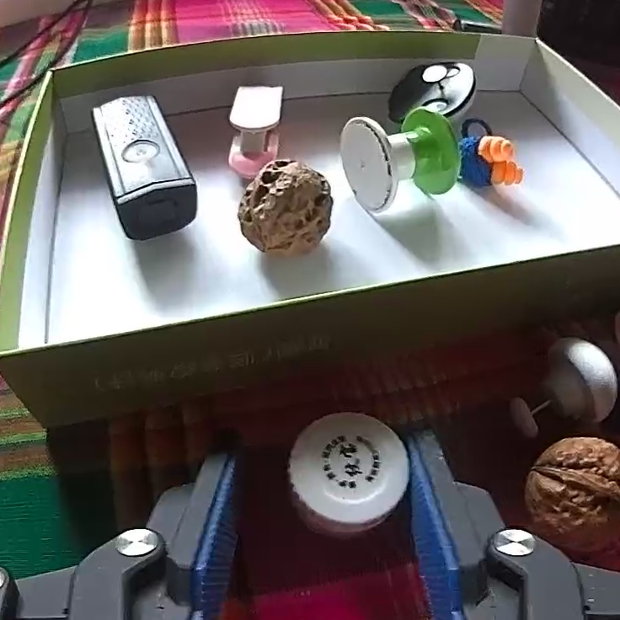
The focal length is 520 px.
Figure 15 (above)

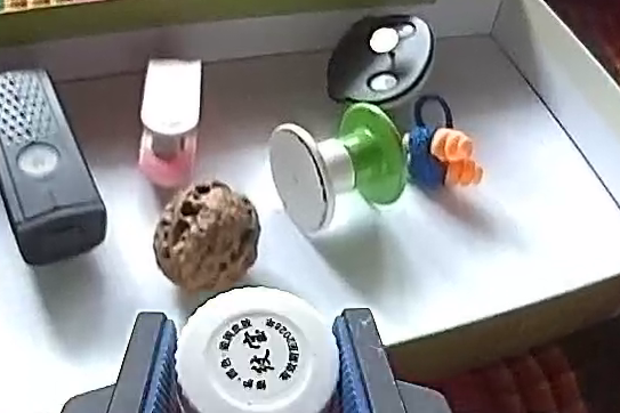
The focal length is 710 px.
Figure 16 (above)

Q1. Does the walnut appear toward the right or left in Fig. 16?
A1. left

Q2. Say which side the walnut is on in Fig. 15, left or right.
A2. right

